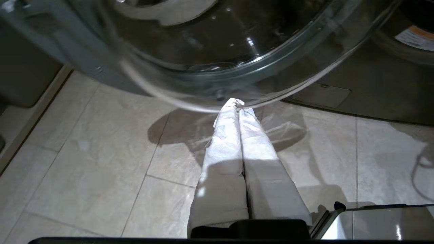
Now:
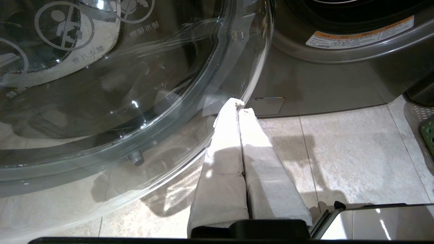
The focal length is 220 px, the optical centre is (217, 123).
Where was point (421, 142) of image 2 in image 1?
out of view
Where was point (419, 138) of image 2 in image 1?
out of view
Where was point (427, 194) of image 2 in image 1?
out of view
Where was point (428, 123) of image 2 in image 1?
out of view
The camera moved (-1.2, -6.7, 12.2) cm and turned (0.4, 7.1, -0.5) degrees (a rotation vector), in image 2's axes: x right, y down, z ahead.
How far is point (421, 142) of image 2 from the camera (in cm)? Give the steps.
Same point in image 1: out of view, so can't triangulate
Estimated depth ≈ 74.0 cm
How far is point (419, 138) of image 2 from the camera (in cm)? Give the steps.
Same point in image 1: out of view, so can't triangulate
Estimated depth ≈ 74.8 cm
